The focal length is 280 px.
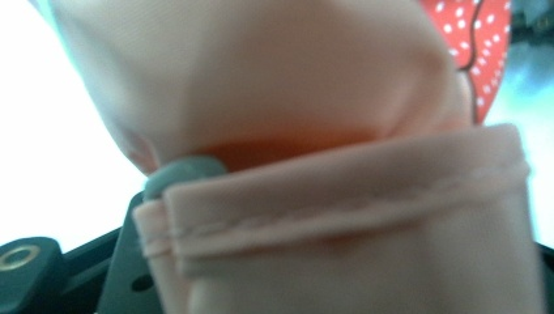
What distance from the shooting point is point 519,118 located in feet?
0.719

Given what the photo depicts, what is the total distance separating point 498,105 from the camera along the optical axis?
0.220 m

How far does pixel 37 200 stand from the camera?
162mm

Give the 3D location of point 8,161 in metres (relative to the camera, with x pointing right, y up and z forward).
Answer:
(-0.157, -0.003, 0.164)

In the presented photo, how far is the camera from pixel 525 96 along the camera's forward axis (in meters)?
0.226

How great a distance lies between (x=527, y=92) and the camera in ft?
0.744

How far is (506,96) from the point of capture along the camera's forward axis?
8.77 inches

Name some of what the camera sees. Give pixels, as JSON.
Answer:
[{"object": "hemmed cuff", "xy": [340, 196]}]

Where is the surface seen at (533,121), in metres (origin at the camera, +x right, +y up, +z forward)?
(0.201, 0.028, 0.221)

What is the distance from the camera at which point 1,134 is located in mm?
167

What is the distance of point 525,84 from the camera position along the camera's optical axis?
229mm
